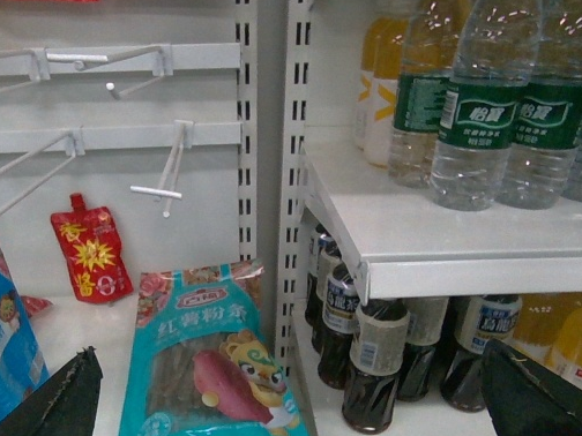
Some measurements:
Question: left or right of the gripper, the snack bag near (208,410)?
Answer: Left.

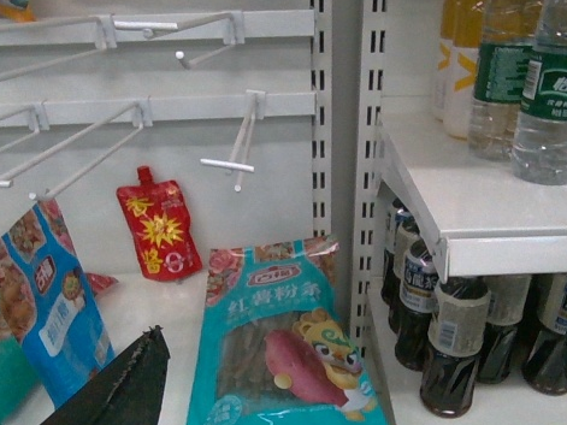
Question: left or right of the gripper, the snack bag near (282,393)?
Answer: Left.

